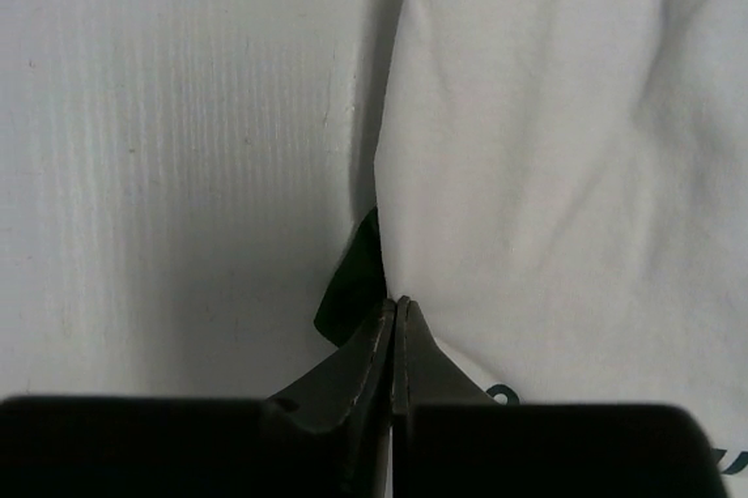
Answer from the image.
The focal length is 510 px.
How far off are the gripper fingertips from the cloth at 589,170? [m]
0.083 meters
